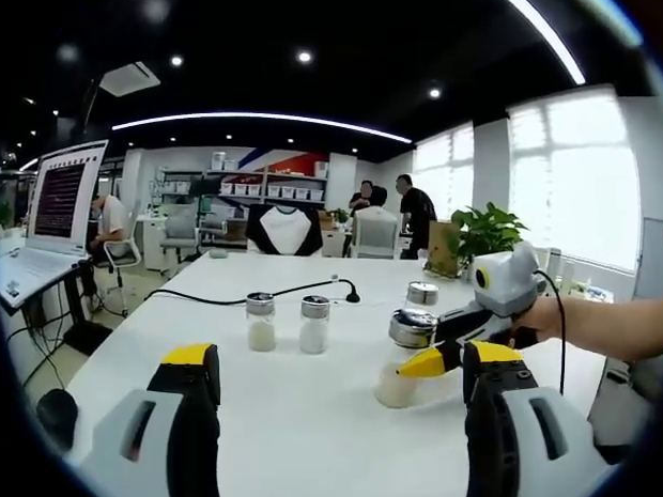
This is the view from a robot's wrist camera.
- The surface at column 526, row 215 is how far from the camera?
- I'd say 173.1 cm.
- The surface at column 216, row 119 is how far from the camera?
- I'd say 367.3 cm.
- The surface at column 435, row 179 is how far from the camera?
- I'd say 337.9 cm.
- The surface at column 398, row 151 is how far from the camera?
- I'd say 448.6 cm.
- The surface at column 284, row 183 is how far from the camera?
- I'd say 481.8 cm.
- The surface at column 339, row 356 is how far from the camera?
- I'd say 33.1 cm.
